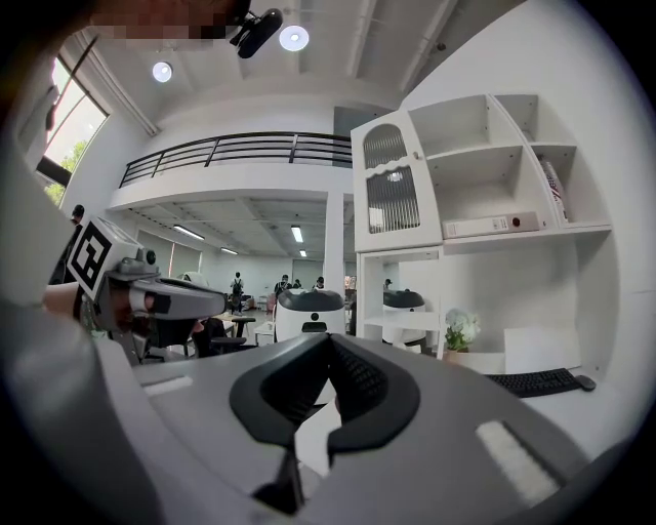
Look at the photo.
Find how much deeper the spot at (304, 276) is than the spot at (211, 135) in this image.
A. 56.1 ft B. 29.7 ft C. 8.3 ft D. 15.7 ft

C. 8.3 ft

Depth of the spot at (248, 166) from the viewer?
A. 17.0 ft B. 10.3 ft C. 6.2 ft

C. 6.2 ft

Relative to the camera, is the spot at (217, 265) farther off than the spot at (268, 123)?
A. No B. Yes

B. Yes

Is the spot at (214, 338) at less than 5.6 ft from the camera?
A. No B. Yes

B. Yes

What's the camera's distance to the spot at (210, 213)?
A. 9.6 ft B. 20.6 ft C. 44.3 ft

A. 9.6 ft

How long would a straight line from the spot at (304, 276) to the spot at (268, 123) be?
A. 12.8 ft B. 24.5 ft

A. 12.8 ft

